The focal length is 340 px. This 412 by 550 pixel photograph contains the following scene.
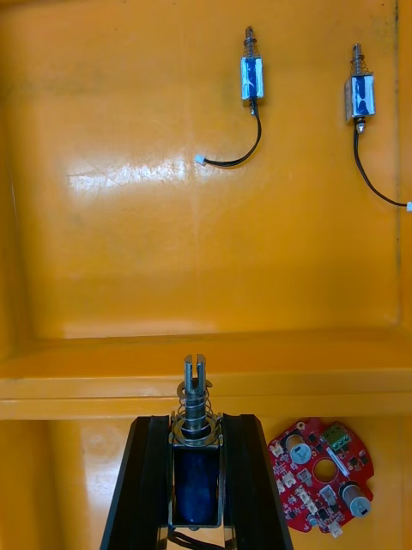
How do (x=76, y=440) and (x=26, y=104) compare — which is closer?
(x=26, y=104)

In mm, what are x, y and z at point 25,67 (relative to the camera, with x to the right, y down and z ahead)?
(-136, -157, 263)

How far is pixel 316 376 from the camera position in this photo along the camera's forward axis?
0.205m

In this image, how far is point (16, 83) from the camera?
0.265 metres

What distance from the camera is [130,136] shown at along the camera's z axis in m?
0.261

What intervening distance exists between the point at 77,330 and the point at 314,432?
0.697 ft

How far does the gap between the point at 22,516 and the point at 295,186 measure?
336 millimetres

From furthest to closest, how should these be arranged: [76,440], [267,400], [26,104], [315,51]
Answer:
1. [76,440]
2. [26,104]
3. [315,51]
4. [267,400]

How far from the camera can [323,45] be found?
0.785 ft

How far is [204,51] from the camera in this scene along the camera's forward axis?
24.8cm

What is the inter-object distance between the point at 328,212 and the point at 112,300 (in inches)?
7.26

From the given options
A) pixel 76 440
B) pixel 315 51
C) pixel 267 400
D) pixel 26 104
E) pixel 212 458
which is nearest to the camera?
pixel 212 458

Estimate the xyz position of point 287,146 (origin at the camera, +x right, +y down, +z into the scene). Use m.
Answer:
(0.067, -0.089, 0.250)

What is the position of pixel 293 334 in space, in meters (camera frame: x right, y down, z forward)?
(0.075, 0.053, 0.263)

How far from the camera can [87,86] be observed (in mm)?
260

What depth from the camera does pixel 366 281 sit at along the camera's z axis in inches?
10.08

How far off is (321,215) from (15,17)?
0.922ft

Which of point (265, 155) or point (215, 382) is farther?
point (265, 155)

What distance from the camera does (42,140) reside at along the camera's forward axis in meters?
0.269

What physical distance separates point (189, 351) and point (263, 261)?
0.291 feet

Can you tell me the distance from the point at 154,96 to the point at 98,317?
18.1 cm

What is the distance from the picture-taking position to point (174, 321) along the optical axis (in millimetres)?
276
